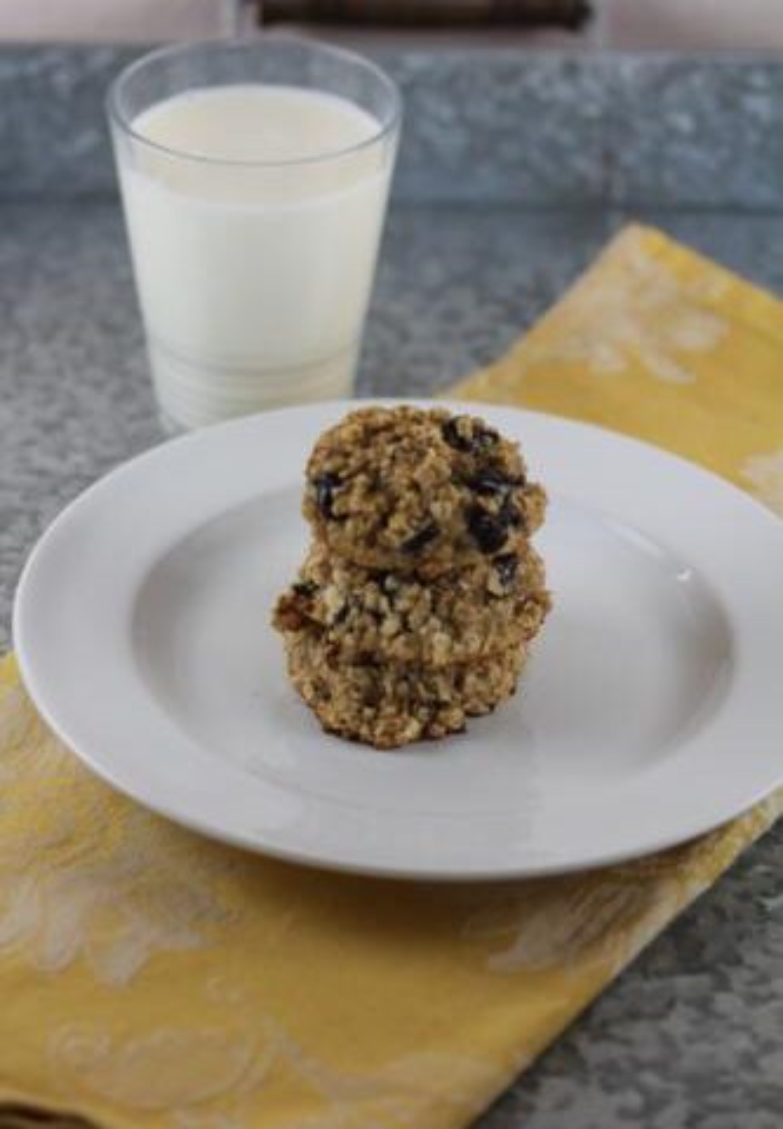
What's the biggest dimension of the oatmeal cookie @ column 417, row 610?
=> 0.064 meters
If you measured the longest edge of the glass rim @ column 255, row 43 and of the top cookie @ column 419, row 490, which would be greater?
=> The glass rim
Next: the clear glass tumbler @ column 255, row 215 or the top cookie @ column 419, row 490, which is closer to the camera?
=> The top cookie
How wide must the gripper open to fit around the clear glass tumbler @ column 255, row 215?
=> 0.073 meters
Can you tell me which is farther away, the glass rim @ column 255, row 43 or the oatmeal cookie @ column 417, row 610?
=> The glass rim
What size is the clear glass tumbler @ column 255, row 215 along its longest edge?
=> 0.108 meters
